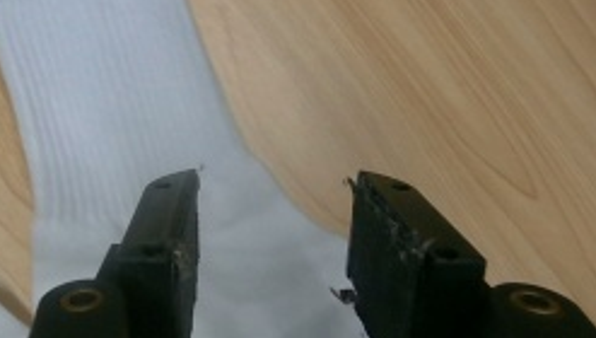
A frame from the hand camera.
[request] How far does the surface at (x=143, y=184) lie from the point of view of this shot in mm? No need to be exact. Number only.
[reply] 174
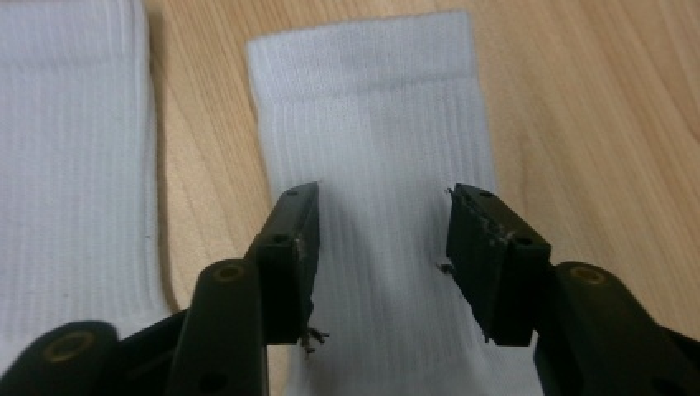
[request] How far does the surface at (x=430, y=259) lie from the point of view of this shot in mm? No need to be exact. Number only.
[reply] 99
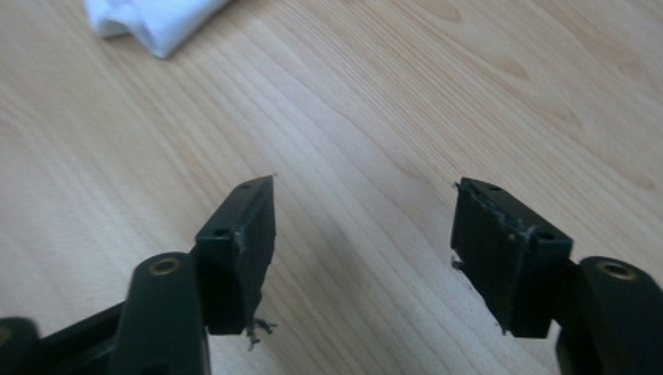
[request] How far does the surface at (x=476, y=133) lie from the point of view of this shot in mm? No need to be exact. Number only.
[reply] 173
